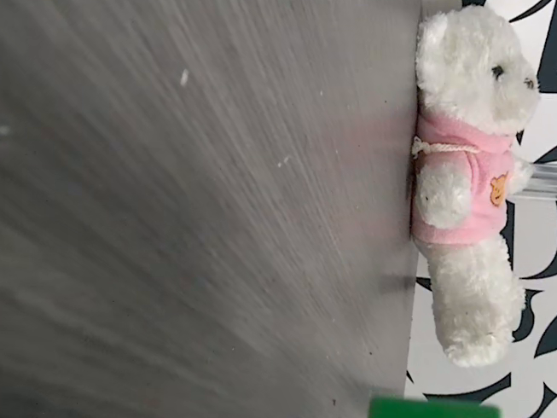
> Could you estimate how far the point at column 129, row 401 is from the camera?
93 mm
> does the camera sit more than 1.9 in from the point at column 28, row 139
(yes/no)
yes
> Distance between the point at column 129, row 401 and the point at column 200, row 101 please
49 mm
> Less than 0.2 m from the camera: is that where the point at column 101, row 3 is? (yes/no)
yes
